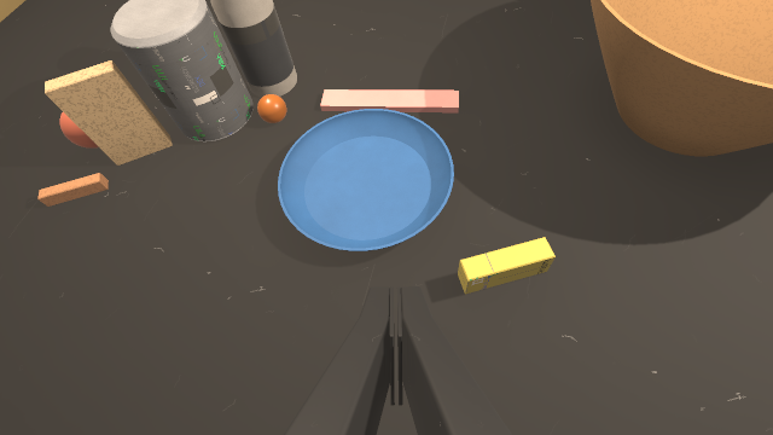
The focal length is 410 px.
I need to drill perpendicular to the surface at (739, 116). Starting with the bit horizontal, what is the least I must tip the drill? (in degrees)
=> 27 deg.
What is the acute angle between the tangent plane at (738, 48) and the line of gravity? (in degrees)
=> 30 deg.
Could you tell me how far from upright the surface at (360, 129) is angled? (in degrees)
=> 50 deg.
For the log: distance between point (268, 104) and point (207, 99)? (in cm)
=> 5.2 centimeters.
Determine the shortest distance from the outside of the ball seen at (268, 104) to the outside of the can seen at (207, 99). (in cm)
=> 1.1 centimeters.
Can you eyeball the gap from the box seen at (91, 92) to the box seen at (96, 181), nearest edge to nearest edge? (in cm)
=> 1.7 centimeters.
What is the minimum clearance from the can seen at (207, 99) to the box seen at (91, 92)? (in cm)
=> 1.1 centimeters.
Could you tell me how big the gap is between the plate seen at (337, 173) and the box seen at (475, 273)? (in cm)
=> 3.6 centimeters.
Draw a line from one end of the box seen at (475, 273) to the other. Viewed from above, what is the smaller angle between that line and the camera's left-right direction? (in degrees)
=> 14 deg.
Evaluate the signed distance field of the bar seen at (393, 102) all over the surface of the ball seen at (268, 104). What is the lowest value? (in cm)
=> 3.2 centimeters.
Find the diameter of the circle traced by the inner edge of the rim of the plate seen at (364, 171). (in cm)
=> 13.8 centimeters.
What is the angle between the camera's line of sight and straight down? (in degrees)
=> 32 deg.
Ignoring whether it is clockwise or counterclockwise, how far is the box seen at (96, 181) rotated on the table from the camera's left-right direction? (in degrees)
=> 18 deg.
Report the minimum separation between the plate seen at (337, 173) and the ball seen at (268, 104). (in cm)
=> 4.1 centimeters.
